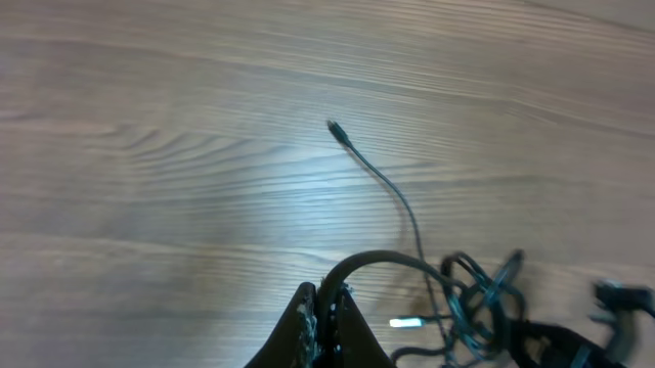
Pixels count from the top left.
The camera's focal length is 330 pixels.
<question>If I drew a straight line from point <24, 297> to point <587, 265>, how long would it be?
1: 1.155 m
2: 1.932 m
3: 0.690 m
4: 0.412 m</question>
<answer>3</answer>
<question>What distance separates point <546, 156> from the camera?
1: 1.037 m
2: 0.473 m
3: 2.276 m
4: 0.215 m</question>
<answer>2</answer>
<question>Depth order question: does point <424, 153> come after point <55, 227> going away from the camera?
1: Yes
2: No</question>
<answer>1</answer>
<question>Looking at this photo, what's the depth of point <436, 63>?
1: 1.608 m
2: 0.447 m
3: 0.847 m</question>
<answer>2</answer>
